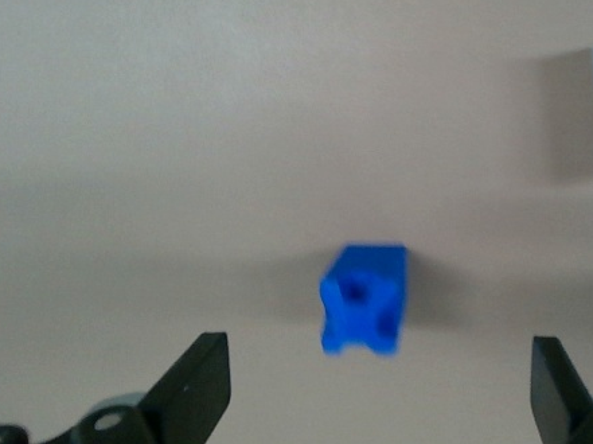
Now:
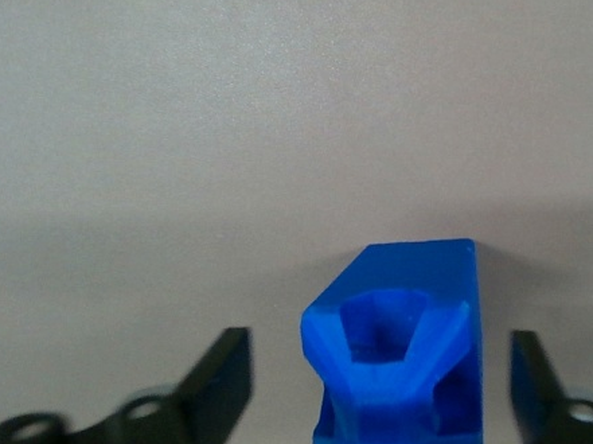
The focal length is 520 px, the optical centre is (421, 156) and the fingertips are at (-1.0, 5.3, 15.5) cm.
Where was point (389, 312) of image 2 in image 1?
[359, 282]
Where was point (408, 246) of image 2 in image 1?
[371, 249]
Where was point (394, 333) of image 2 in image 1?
[362, 292]
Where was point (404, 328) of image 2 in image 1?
[366, 289]
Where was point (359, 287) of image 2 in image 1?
[347, 270]
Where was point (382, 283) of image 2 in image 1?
[357, 268]
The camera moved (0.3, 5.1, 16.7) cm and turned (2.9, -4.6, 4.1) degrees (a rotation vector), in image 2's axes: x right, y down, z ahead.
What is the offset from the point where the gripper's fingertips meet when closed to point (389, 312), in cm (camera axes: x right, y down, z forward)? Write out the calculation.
Match in image 1: (359, 282)
Lens distortion: small
Corrected for the turn = (359, 282) rotated by (-2.9, 4.6, -4.1) degrees = (411, 312)
Disparity in x = 411 − 389 = 22 px
Pixels from centre = 411 − 421 = -10 px
Depth = (focal length × move right − pixels from centre × move ahead) ÷ disparity = (520 × 0.3 − (-10) × 16.7) ÷ 22 = (156 − (-167)) ÷ 22 = 323 ÷ 22 = 14.7 cm
Right of the camera = (x − centre x) × depth ÷ focal length = (389 − 421) × 14.7 ÷ 520 = -0.9 cm
Down from the camera = (y − centre y) × depth ÷ focal length = (312 − 156) × 14.7 ÷ 520 = 4.4 cm
Offset = (right, down, depth) − fingertips = (-0.9, 4.4, 14.7) − (-1.0, 5.3, 15.5) = (0.1, -0.9, -0.8) cm
Is that point where the fingertips would close? yes
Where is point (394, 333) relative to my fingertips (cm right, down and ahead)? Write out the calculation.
Match in image 1: (362, 292)
Lens distortion: small
Corrected for the turn = (362, 292) rotated by (-2.9, 4.6, -4.1) degrees = (414, 322)
Disparity in x = 414 − 394 = 20 px
Pixels from centre = 414 − 421 = -7 px
Depth = (focal length × move right − pixels from centre × move ahead) ÷ disparity = (520 × 0.3 − (-7) × 16.7) ÷ 20 = (156 − (-116.9)) ÷ 20 = 272.9 ÷ 20 = 13.6 cm
Right of the camera = (x − centre x) × depth ÷ focal length = (394 − 421) × 13.6 ÷ 520 = -0.7 cm
Down from the camera = (y − centre y) × depth ÷ focal length = (333 − 156) × 13.6 ÷ 520 = 4.6 cm
Offset = (right, down, depth) − fingertips = (-0.7, 4.6, 13.6) − (-1.0, 5.3, 15.5) = (0.3, -0.7, -1.9) cm
Is that point where the fingertips would close? yes
